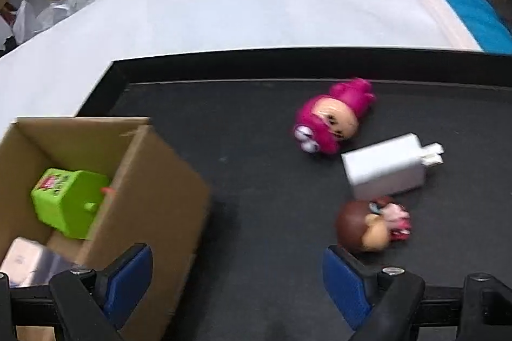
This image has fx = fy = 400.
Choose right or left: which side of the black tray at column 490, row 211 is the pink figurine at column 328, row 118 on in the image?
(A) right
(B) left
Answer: (B) left
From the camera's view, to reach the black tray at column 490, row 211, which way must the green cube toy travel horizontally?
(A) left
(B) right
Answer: (B) right
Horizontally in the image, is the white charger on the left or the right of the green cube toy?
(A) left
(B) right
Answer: (B) right
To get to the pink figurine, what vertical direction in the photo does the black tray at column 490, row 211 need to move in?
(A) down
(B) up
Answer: (B) up
